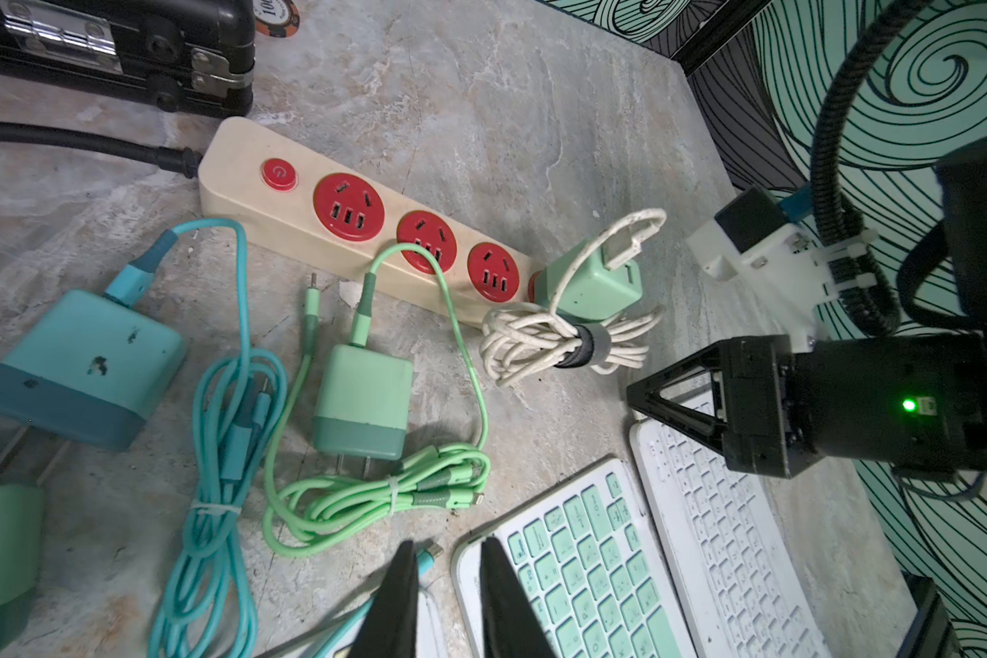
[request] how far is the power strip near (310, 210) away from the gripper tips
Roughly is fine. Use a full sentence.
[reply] The power strip is located 159 mm from the end effector's fingertips.
